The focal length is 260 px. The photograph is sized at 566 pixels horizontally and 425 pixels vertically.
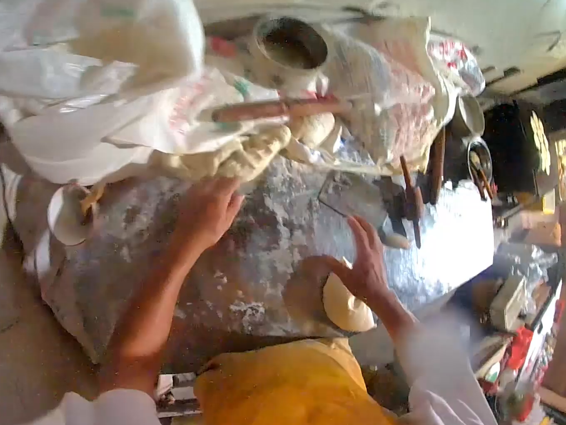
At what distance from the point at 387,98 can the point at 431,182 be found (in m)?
0.30

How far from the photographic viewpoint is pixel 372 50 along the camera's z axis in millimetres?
458

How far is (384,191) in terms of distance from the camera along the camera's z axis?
2.042 feet

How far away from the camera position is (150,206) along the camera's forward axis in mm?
500

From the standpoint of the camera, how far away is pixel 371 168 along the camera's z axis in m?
0.61

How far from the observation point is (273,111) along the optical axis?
1.556 feet

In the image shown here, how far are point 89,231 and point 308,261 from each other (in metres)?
0.49

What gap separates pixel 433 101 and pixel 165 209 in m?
0.68

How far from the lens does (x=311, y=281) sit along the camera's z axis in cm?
57.9

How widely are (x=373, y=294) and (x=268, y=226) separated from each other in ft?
0.88

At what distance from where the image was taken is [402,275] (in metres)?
0.64

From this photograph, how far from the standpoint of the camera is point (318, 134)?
53.8 cm

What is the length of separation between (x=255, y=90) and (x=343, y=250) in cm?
40.8

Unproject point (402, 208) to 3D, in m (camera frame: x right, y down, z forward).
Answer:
(0.321, -0.009, 0.632)

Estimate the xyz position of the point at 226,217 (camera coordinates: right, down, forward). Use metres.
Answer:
(-0.091, 0.008, 0.408)

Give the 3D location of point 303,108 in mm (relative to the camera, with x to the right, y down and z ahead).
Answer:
(44, -214, 497)

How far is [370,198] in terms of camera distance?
2.019ft

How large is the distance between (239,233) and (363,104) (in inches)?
15.97
